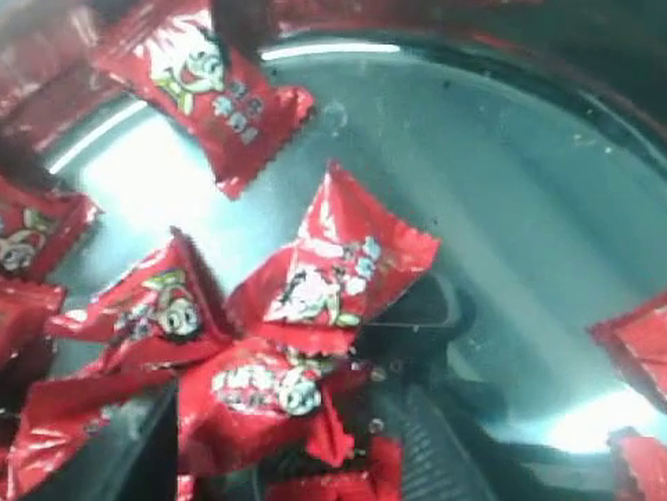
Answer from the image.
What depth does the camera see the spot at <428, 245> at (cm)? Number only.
13.6
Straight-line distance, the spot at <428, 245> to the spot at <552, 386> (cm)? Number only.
3.9
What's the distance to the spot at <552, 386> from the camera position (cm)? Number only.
14.3
